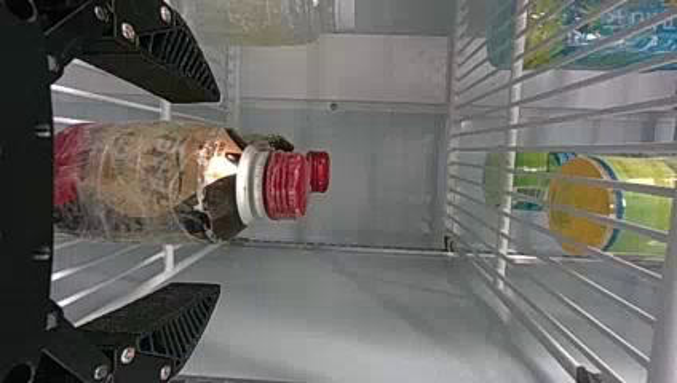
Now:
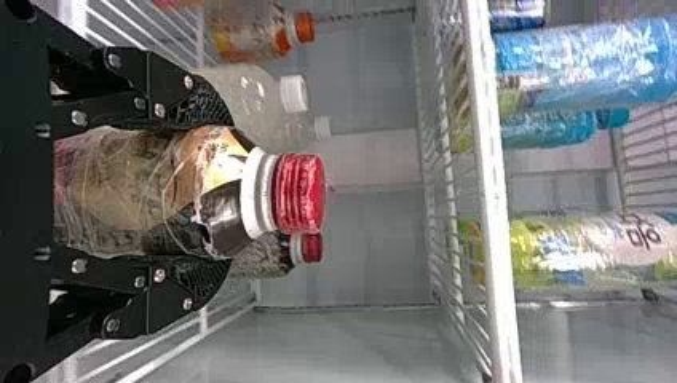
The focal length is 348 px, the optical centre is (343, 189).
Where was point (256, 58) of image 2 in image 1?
out of view
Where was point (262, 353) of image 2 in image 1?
[245, 301]
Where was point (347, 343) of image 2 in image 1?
[352, 295]
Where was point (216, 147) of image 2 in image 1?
moved
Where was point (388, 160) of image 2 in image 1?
[409, 73]
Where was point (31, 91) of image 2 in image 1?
on the gripper
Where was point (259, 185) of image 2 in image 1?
moved
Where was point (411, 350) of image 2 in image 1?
[435, 309]
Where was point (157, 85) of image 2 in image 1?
moved
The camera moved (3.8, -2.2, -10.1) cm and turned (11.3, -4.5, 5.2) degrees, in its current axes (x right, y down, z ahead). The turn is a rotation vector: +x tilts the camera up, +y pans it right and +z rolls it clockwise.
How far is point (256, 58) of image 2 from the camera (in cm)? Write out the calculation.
In image 1: out of view, so can't triangulate
Estimated depth ~ 46.4 cm
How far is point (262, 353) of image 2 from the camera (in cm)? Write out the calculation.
In image 1: (245, 301)
Lens distortion: small
Corrected for the turn = (245, 301) rotated by (-11.3, 4.5, -5.2) degrees = (281, 388)
Shift in y = 388 - 353 = 35 px
Pixels from centre = 388 - 189 = 199 px
Depth = (focal length * move down - pixels from centre * move ahead) / shift = (348 * (-2.2) - 199 * (-10.1)) / 35 = (-765.6 - (-2009.9)) / 35 = 1244.3 / 35 = 35.6 cm
